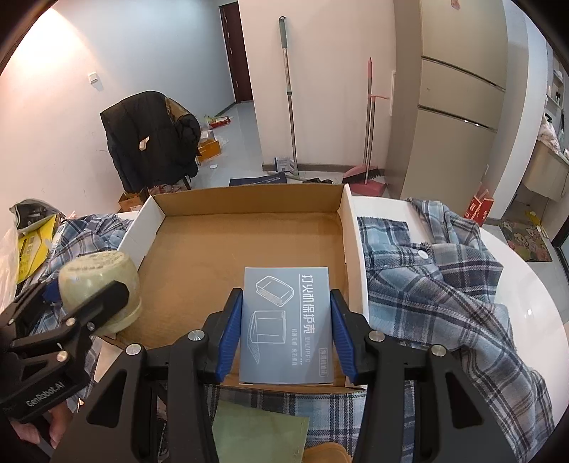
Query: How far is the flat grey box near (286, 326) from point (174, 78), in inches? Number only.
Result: 115.4
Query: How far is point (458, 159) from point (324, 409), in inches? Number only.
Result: 49.1
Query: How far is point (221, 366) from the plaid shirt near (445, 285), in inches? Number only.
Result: 7.0
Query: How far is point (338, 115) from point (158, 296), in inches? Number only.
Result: 56.5
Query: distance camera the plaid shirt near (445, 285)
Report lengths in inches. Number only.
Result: 5.7
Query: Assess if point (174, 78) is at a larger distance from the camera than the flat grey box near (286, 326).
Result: yes
